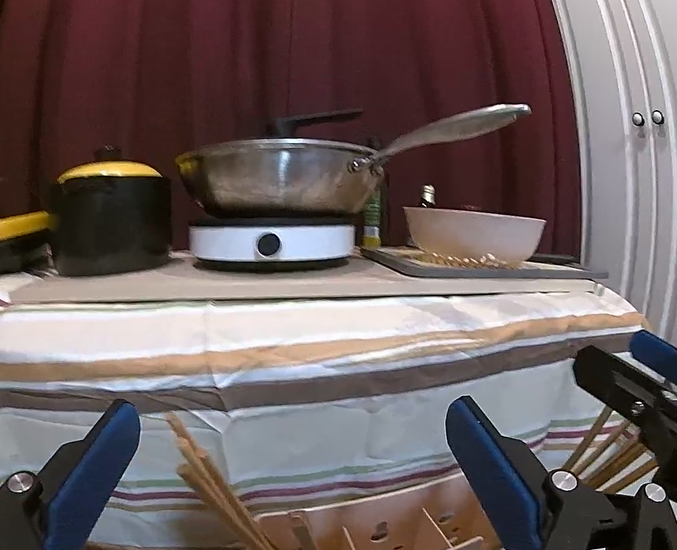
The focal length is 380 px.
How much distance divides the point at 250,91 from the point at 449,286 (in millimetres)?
666

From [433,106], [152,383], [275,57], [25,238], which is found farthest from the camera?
[433,106]

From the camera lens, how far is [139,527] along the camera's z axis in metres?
0.343

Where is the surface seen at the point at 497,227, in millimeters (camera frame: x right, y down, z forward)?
(209, -63, 461)

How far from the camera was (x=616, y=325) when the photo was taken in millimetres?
441

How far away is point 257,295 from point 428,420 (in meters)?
0.241

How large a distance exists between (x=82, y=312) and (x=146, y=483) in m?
0.213

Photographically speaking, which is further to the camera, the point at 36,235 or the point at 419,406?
the point at 36,235

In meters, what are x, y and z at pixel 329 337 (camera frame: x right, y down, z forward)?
(-0.009, 0.063, 0.377)

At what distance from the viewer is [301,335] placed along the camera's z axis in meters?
0.375

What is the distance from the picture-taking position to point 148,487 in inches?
13.39

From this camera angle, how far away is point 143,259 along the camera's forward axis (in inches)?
20.02

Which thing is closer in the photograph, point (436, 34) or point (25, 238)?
point (25, 238)

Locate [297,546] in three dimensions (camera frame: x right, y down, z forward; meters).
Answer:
(-0.023, 0.188, 0.211)

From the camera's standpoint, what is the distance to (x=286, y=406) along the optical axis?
0.355m

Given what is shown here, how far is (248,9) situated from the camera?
759mm

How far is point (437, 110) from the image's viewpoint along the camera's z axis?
883 millimetres

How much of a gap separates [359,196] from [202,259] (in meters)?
0.230

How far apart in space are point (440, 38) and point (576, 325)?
802mm

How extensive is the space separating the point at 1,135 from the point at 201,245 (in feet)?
2.392

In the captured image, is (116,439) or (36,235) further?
(36,235)

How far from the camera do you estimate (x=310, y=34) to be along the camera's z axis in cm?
77.2

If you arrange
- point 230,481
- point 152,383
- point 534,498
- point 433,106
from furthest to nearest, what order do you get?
point 433,106
point 230,481
point 152,383
point 534,498
